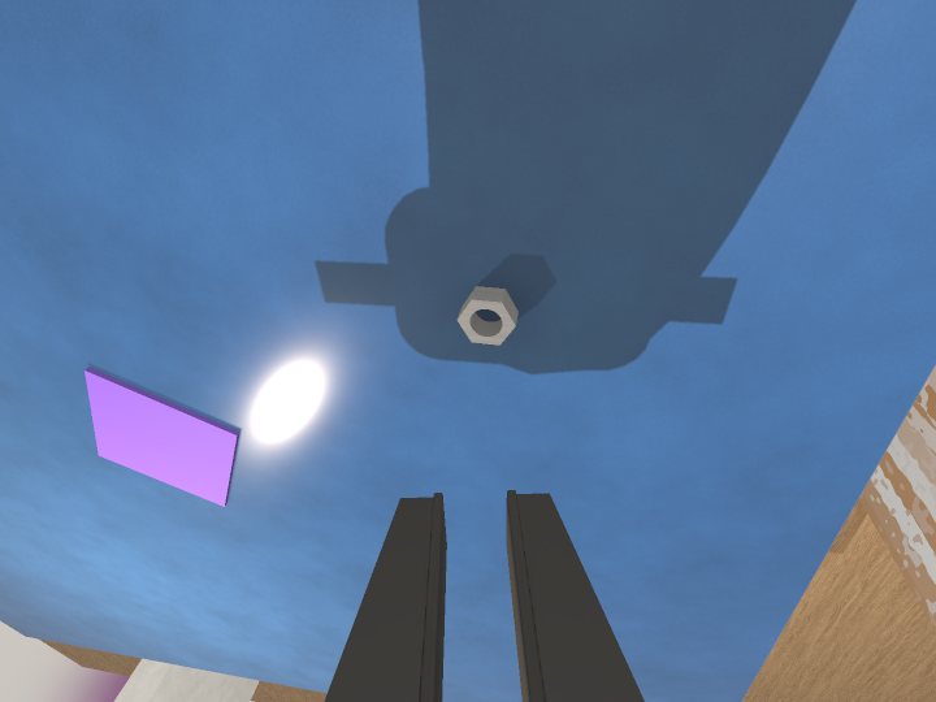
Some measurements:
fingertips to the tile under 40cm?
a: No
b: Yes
b
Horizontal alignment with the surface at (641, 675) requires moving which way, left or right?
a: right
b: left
a
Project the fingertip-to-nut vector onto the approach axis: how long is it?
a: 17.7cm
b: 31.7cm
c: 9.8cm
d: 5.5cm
c
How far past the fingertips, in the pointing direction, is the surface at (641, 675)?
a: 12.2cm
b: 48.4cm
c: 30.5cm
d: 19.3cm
a
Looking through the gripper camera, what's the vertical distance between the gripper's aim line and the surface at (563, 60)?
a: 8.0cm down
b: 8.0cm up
b
